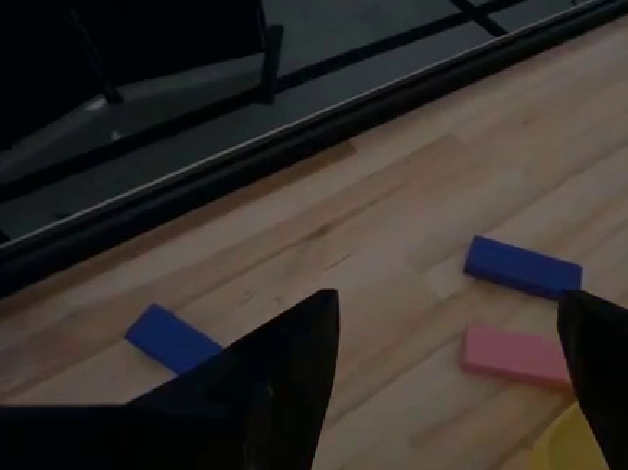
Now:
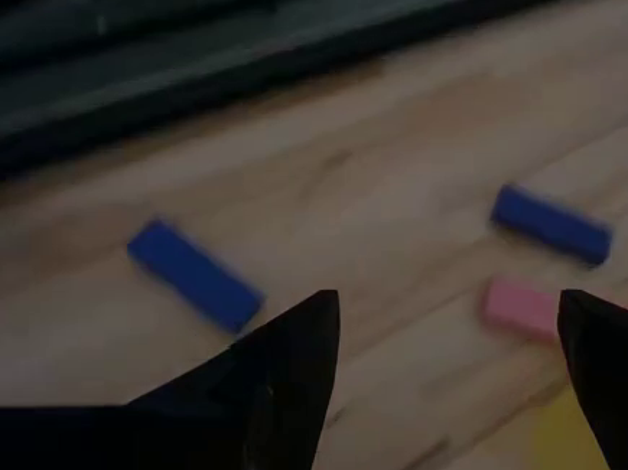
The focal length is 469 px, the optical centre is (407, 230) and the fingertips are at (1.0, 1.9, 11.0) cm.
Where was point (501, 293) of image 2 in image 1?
[479, 340]
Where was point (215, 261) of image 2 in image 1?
[210, 337]
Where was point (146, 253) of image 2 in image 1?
[141, 339]
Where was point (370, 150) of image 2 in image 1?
[347, 221]
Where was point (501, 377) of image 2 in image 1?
[486, 423]
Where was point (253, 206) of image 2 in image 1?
[242, 284]
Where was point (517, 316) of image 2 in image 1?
[497, 361]
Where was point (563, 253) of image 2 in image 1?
[535, 295]
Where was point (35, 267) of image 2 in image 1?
[43, 364]
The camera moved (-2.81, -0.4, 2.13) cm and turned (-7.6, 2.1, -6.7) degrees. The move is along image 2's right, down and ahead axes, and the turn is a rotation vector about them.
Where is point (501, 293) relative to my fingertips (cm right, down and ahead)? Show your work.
Same point in image 1: (479, 340)
Lens distortion: small
Corrected for the turn = (479, 340) rotated by (7.6, -2.1, 6.7) degrees = (451, 282)
Shift in x = 451 − 501 = -50 px
Pixels from centre = 451 − 407 = 44 px
Depth = (focal length × move right − pixels from centre × move ahead) ÷ shift = (469 × (-2.81) − 44 × 2.13) ÷ (-50) = (-1317.89 − 93.72) ÷ (-50) = -1411.61 ÷ (-50) = 28.2 cm
Right of the camera = (x − centre x) × depth ÷ focal length = (501 − 407) × 28.2 ÷ 469 = 5.7 cm
Down from the camera = (y − centre y) × depth ÷ focal length = (293 − 230) × 28.2 ÷ 469 = 3.8 cm
Offset = (right, down, depth) − fingertips = (5.7, 3.8, 28.2) − (1.0, 1.9, 11.0) = (4.7, 1.9, 17.2) cm
Between the fingers? no
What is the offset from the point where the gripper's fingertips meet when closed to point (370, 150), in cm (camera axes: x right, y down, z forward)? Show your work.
Same point in image 1: (347, 221)
Lens distortion: small
Corrected for the turn = (347, 221) rotated by (7.6, -2.1, 6.7) degrees = (334, 150)
Shift in x = 334 − 370 = -36 px
Pixels from centre = 334 − 407 = -73 px
Depth = (focal length × move right − pixels from centre × move ahead) ÷ shift = (469 × (-2.81) − (-73) × 2.13) ÷ (-36) = (-1317.89 − (-155.49)) ÷ (-36) = -1162.4 ÷ (-36) = 32.3 cm
Right of the camera = (x − centre x) × depth ÷ focal length = (370 − 407) × 32.3 ÷ 469 = -2.5 cm
Down from the camera = (y − centre y) × depth ÷ focal length = (150 − 230) × 32.3 ÷ 469 = -5.5 cm
Offset = (right, down, depth) − fingertips = (-2.5, -5.5, 32.3) − (1.0, 1.9, 11.0) = (-3.5, -7.4, 21.3) cm
Between the fingers? no
